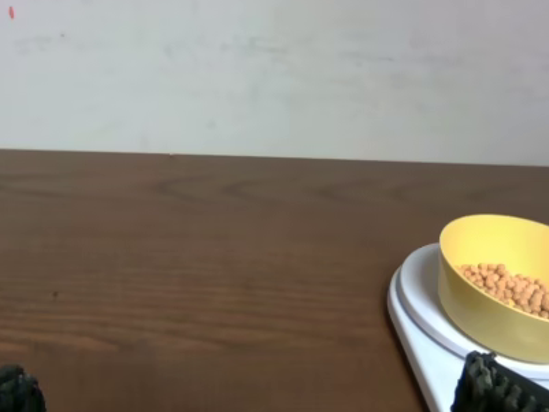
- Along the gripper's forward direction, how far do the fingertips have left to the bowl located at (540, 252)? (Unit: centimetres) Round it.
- 22 centimetres.
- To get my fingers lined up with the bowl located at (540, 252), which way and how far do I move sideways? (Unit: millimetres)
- 220 millimetres to the right.
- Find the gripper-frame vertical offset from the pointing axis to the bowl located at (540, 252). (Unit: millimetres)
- 89 millimetres down.
